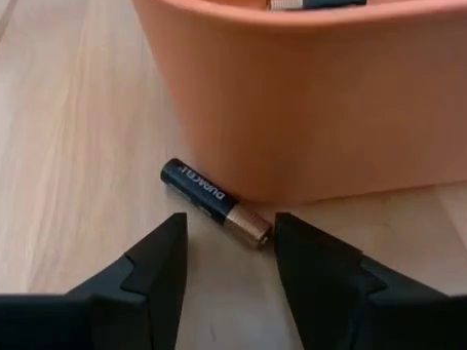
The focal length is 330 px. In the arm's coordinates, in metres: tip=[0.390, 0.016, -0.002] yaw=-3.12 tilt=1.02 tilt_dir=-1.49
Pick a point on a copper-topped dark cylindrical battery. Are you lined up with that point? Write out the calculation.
Copper-topped dark cylindrical battery: pixel (212, 200)
Spot straight below the gripper: (233, 224)
Gap right in the picture ~ -0.006 m
Gap up in the picture ~ 0.006 m
Picture right, in the arm's axes = (cos(yaw), sin(yaw)) = (cos(-3.12), sin(-3.12)) = (-1.000, -0.022)
Picture up, in the arm's axes = (-sin(yaw), cos(yaw)) = (0.022, -1.000)
Move = gap right * picture right + gap up * picture up = -0.006 * (-1.000, -0.022) + 0.006 * (0.022, -1.000) = (0.006, -0.006) m
Target = tip + move = (0.390, 0.016) + (0.006, -0.006) = (0.396, 0.010) m
Distance to move = sqrt(0.006**2 + (-0.006)**2) = 0.008 m
Lined up (within 0.02 m)? 0.008 < 0.02, so yes
